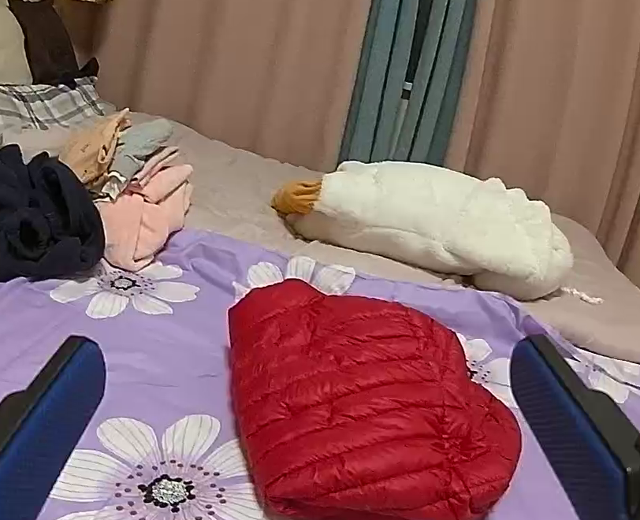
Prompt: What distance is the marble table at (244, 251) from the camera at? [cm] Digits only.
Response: not in the image

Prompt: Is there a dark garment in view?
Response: yep

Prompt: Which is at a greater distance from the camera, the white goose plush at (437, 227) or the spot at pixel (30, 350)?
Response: white goose plush at (437, 227)

